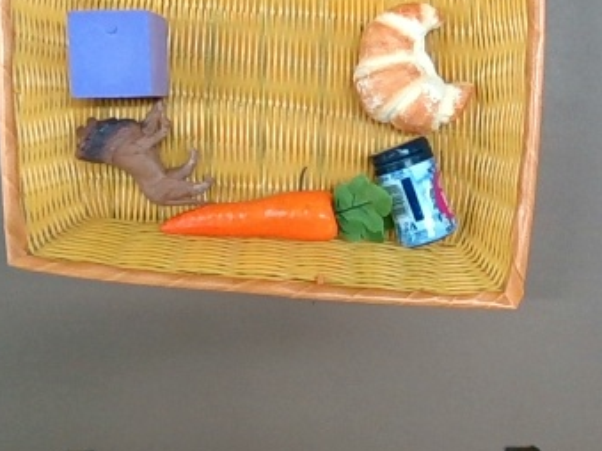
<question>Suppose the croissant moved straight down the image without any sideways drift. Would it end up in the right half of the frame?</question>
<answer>Yes.</answer>
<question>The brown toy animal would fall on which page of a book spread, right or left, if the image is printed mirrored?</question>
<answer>Right.</answer>
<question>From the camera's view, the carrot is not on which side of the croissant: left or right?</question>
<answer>Right.</answer>
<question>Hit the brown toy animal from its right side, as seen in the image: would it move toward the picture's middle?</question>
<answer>No.</answer>
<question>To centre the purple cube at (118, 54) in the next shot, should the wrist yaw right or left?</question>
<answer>Left.</answer>
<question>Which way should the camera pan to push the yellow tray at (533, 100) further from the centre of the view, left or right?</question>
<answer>Left.</answer>
